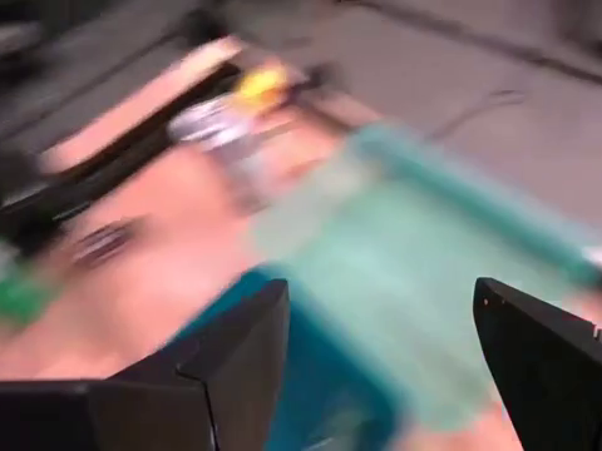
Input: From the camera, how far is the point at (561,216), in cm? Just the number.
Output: 125.3
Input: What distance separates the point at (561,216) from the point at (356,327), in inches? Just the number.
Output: 47.2
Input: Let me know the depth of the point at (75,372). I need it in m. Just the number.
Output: 0.443
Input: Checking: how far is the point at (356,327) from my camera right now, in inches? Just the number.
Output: 14.8
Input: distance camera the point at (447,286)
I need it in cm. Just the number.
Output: 36.9
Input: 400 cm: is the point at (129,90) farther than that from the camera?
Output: No.
